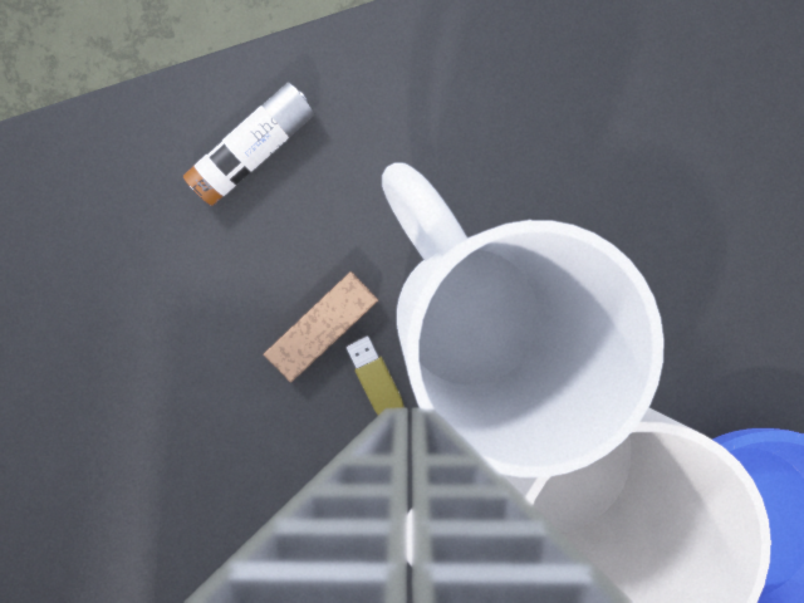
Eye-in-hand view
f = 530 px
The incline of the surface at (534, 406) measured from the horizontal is 90 deg.
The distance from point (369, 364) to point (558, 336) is 8.9 centimetres.
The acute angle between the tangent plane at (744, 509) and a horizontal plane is 90 deg.
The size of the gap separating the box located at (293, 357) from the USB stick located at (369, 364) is 0.6 centimetres.
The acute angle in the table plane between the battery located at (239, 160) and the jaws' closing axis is 42 deg.
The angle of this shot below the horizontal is 86 deg.
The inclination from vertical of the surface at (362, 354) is 90 deg.
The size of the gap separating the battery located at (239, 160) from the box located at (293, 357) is 6.6 centimetres.
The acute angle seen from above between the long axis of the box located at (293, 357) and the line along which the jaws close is 43 deg.
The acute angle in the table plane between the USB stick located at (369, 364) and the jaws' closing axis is 64 deg.
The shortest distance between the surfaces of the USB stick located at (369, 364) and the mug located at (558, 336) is 1.1 centimetres.
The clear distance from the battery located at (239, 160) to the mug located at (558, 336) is 6.0 centimetres.
